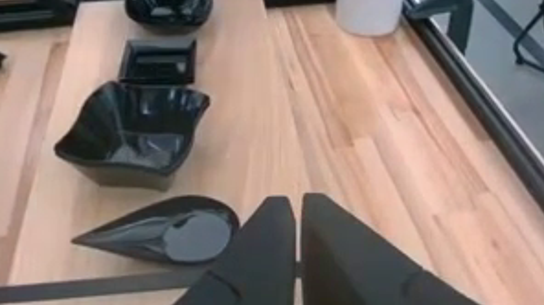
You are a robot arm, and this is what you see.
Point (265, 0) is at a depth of 91 cm.
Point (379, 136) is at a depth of 69 cm.
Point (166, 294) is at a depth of 35 cm.
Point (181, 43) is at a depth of 52 cm.
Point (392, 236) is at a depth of 58 cm.
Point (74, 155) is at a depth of 39 cm.
